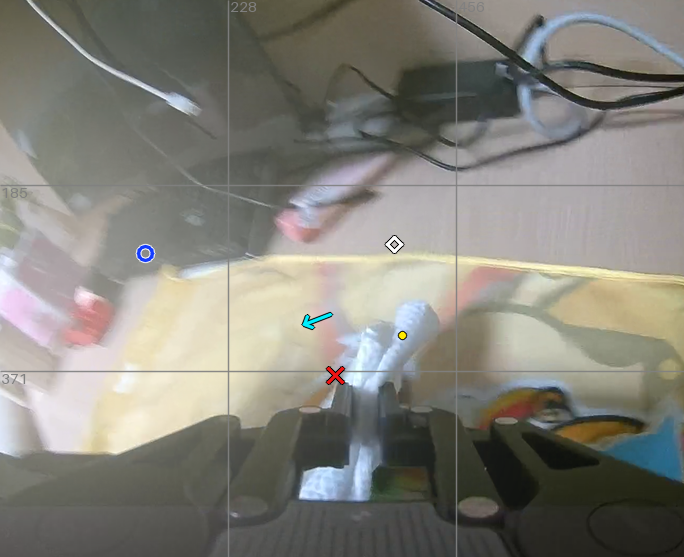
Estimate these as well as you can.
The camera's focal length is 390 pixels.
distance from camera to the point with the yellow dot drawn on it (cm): 15.2
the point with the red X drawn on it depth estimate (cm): 23.8
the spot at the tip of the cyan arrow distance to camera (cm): 27.6
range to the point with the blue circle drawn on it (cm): 45.5
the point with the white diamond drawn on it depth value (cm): 28.3
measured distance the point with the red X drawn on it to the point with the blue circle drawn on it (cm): 33.9
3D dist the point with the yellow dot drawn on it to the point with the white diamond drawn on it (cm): 13.9
